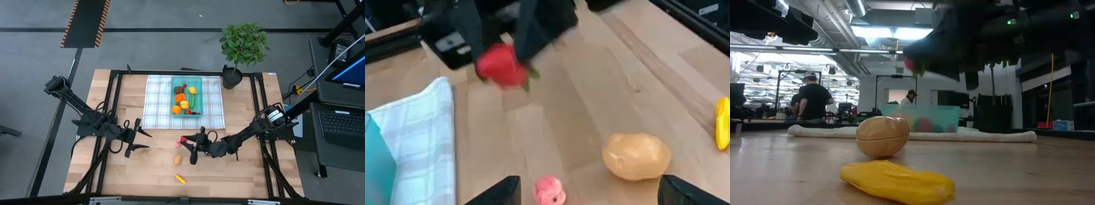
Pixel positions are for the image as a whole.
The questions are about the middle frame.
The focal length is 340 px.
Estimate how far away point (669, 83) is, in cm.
39.6
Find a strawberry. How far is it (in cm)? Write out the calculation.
Location: (501, 66)
Edges: (484, 53), (529, 80)
Span in the image = √((529 - 484)² + (80 - 53)²) = 52 px
Physical span ≈ 3.7 cm
Depth = focal length × physical span / span in the image = 340 × 3.7 / 52 = 24.2 cm
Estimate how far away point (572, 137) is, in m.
0.361
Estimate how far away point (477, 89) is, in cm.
48.2
